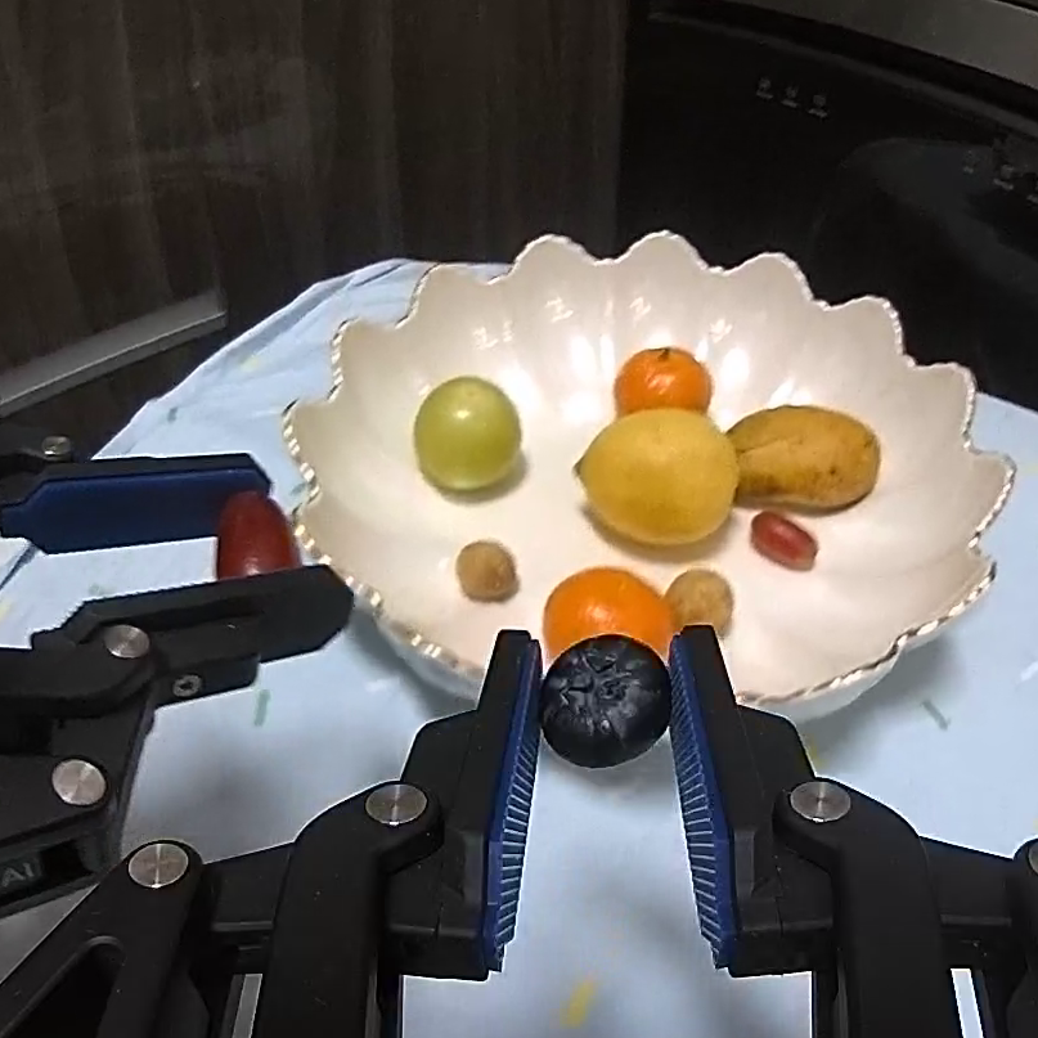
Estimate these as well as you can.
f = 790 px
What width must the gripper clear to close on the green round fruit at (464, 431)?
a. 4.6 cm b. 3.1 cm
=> a. 4.6 cm
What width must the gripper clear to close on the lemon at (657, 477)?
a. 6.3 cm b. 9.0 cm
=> a. 6.3 cm
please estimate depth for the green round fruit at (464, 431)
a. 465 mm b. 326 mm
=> b. 326 mm
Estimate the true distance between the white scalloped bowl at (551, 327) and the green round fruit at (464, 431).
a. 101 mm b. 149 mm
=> a. 101 mm
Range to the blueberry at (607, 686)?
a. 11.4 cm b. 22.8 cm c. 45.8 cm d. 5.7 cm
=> a. 11.4 cm
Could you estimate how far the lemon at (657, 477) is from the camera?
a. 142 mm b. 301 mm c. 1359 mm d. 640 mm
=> b. 301 mm
